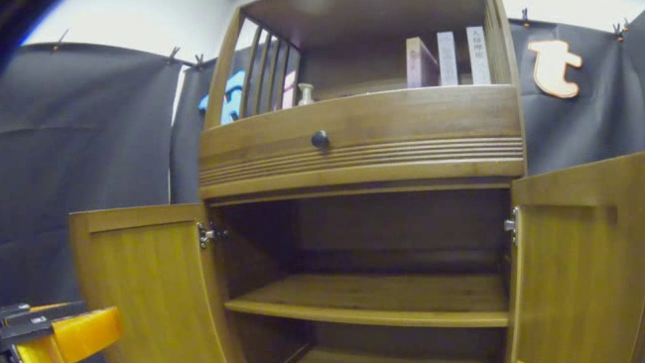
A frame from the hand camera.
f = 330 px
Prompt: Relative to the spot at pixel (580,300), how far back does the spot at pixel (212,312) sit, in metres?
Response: 0.394 metres.

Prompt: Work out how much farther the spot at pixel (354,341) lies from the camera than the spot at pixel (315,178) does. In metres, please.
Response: 0.290 metres.

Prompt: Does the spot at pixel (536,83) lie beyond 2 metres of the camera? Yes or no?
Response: No.

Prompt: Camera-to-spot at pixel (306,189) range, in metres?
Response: 0.480 metres.

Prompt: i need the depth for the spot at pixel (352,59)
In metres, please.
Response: 0.902 metres.

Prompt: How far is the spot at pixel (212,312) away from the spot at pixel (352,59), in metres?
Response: 0.831 metres.

